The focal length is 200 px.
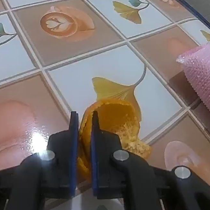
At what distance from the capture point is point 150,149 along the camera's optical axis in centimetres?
13.9

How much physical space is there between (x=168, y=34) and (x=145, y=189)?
0.212m

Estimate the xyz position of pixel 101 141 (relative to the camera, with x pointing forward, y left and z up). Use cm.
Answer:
(10.1, 0.2, -1.9)

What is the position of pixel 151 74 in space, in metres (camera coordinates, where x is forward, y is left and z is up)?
(0.190, -0.046, 0.028)

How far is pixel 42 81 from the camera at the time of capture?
155mm

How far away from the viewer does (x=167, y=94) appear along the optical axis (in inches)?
7.17

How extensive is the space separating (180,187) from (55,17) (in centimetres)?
19.9

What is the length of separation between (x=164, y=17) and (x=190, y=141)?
18.0 centimetres

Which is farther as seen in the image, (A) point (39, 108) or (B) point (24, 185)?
(A) point (39, 108)

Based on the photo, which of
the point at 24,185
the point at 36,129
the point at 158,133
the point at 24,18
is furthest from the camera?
the point at 24,18

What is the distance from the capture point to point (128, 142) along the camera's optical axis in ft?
0.447

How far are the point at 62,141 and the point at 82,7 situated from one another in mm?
180

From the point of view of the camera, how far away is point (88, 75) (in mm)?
170

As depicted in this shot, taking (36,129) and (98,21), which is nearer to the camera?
(36,129)

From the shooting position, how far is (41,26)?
0.610 feet

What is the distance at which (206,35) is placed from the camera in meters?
0.259

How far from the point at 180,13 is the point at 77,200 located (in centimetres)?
29.0

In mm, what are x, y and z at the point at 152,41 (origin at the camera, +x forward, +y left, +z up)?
(216, -56, 70)

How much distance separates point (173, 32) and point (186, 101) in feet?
0.348

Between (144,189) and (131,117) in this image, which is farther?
(131,117)

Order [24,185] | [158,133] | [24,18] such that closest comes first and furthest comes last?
[24,185], [158,133], [24,18]

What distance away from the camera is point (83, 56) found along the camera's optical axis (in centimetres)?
18.0

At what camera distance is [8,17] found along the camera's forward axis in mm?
181
